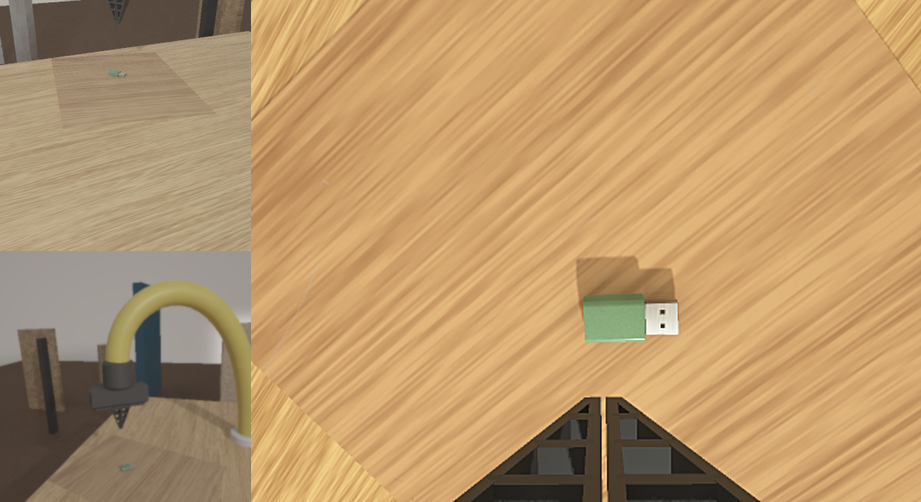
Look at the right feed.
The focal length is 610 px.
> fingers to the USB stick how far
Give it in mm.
93 millimetres
